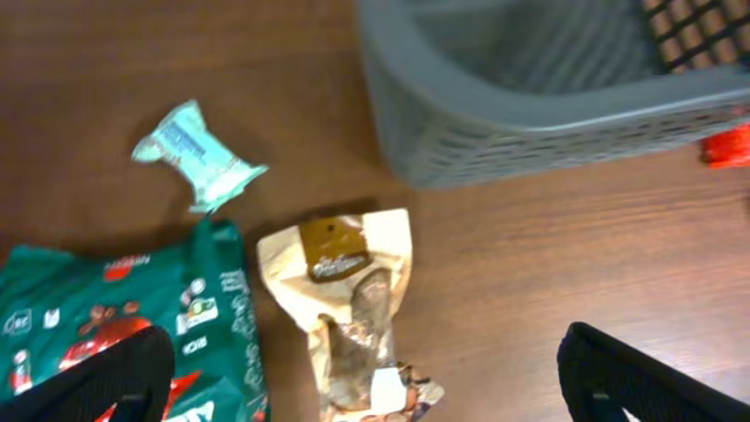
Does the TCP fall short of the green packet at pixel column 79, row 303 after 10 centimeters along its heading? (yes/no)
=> Yes.
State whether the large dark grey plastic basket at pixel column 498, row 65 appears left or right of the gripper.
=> Should be right.
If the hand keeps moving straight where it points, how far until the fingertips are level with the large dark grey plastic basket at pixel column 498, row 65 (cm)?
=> Something like 41 centimeters.
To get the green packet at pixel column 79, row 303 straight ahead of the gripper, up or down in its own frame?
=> Go down.
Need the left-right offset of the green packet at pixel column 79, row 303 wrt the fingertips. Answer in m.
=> 0.25 meters left or so.
